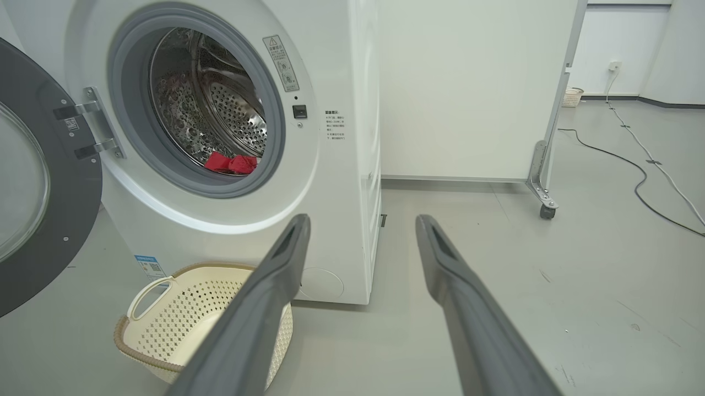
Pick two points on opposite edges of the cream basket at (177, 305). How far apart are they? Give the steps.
Physical size: about 21.0 cm
Opposite edges: (138, 361), (209, 262)
Size in the image = sqrt((209 - 138)^2 + (361 - 262)^2) = 122 px
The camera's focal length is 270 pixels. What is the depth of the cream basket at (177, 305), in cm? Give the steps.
Depth = focal length * physical size / size in the image = 270 * 21.0 / 122 = 46.5 cm
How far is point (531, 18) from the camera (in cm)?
73.5
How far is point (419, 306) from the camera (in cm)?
60.3
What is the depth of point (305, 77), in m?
0.383
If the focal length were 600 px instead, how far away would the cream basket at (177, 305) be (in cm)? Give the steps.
Depth = focal length * physical size / size in the image = 600 * 21.0 / 122 = 103.3 cm
